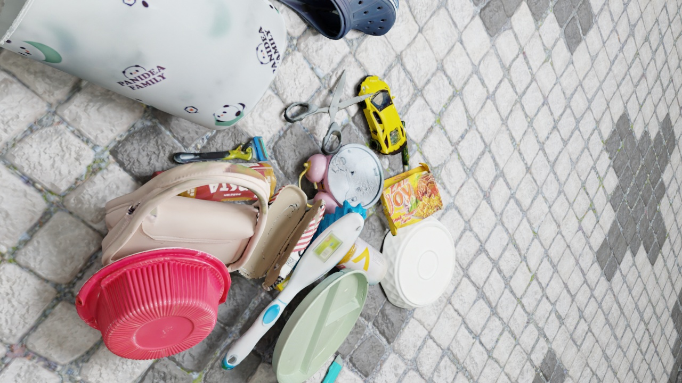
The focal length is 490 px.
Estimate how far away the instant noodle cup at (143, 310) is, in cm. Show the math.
Edge pixels: (75, 299), (226, 299)
Actual size across the view: about 19.5 cm
Apparent size = 226 - 75 = 151 px
Distance from the camera = focal length * actual size / apparent size = 490 * 19.5 / 151 = 63.3 cm
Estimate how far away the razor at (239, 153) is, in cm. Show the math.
Edge pixels: (172, 156), (267, 154)
Actual size across the view: about 14.3 cm
Apparent size = sqrt((267 - 172)^2 + (156 - 154)^2) = 95 px
Distance from the camera = focal length * actual size / apparent size = 490 * 14.3 / 95 = 73.8 cm
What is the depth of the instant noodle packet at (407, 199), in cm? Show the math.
Edge pixels: (383, 210), (437, 185)
Actual size across the view: about 11.6 cm
Apparent size = sqrt((437 - 383)^2 + (210 - 185)^2) = 60 px
Distance from the camera = focal length * actual size / apparent size = 490 * 11.6 / 60 = 94.7 cm
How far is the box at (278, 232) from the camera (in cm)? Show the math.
Edge pixels: (300, 188), (250, 278)
Actual size across the view: about 15.9 cm
Apparent size = sqrt((300 - 250)^2 + (278 - 188)^2) = 103 px
Distance from the camera = focal length * actual size / apparent size = 490 * 15.9 / 103 = 75.6 cm
